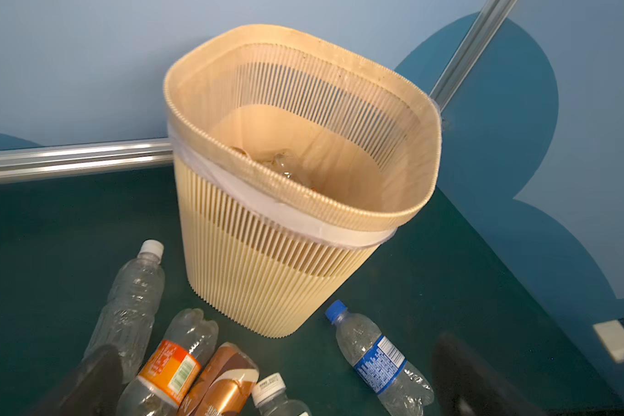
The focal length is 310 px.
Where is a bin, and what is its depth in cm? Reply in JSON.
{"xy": [267, 90], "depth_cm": 41.0}
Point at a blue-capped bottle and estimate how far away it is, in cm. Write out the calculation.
Pixel: (402, 387)
Opposite edges: (359, 375), (394, 346)
Span in pixels = √((394 - 359)² + (375 - 346)²) = 45 px
Physical span ≈ 5.7 cm
Depth = focal length × physical span / span in pixels = 310 × 5.7 / 45 = 39.3 cm
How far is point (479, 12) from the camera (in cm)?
60.7
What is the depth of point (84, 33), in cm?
37.9
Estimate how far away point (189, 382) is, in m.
0.331
